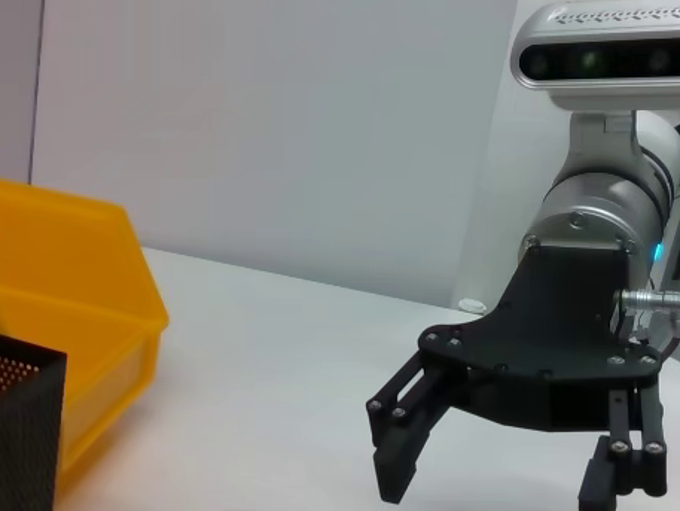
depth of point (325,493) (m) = 0.481
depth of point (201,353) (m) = 0.625
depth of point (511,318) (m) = 0.371
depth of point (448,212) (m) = 0.812
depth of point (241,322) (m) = 0.691
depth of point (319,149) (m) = 0.802
